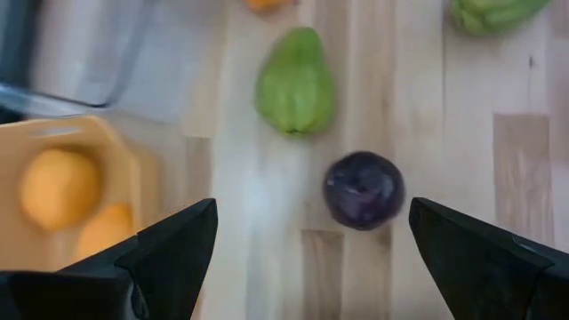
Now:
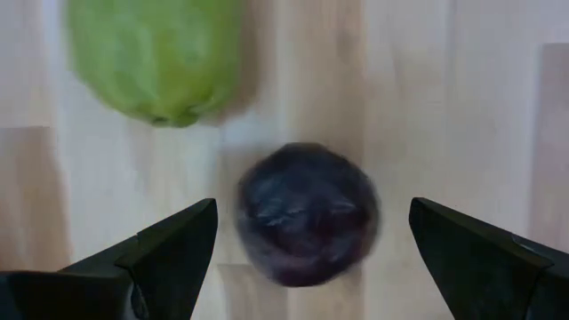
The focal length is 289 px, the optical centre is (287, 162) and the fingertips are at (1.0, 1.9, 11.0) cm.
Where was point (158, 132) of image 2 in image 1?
[276, 145]
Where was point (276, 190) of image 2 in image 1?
[346, 172]
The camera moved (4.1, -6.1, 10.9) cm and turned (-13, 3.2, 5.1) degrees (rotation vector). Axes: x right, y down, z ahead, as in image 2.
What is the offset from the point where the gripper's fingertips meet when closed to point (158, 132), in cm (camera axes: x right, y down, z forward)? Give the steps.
Match in image 1: (276, 145)
Lens distortion: small
Without the rotation = (276, 145) rotated by (13, -3.2, -5.1) degrees = (254, 79)
Disparity in x = 254 - 158 = 96 px
Pixels from centre = 254 - 287 = -33 px
Depth = (focal length × move right - pixels from centre × move ahead) / disparity = (289 × 4.1 - (-33) × 10.9) / 96 = (1184.9 - (-359.7)) / 96 = 1544.6 / 96 = 16.1 cm
Right of the camera = (x - centre x) × depth / focal length = (158 - 287) × 16.1 / 289 = -7.2 cm
Down from the camera = (y - centre y) × depth / focal length = (132 - 162) × 16.1 / 289 = -1.7 cm
From the fingertips = (right, down, depth) - fingertips = (-7.2, -1.7, 16.1) - (1.0, 1.9, 11.0) = (-8.2, -3.6, 5.1) cm
Between the fingers? no
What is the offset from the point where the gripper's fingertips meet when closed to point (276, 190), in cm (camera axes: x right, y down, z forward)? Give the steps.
Match in image 1: (346, 172)
Lens distortion: small
Without the rotation = (346, 172) rotated by (13, -3.2, -5.1) degrees = (328, 101)
Disparity in y = 101 - 190 = -89 px
Pixels from centre = 101 - 162 = -61 px
Depth = (focal length × move down - pixels from centre × move ahead) / disparity = (289 × (-6.1) - (-61) × 10.9) / (-89) = (-1762.9 - (-664.9)) / (-89) = -1098 / (-89) = 12.3 cm
Right of the camera = (x - centre x) × depth / focal length = (276 - 287) × 12.3 / 289 = -0.5 cm
Down from the camera = (y - centre y) × depth / focal length = (190 - 162) × 12.3 / 289 = 1.2 cm
From the fingertips = (right, down, depth) - fingertips = (-0.5, 1.2, 12.3) - (1.0, 1.9, 11.0) = (-1.5, -0.7, 1.3) cm
Between the fingers? no
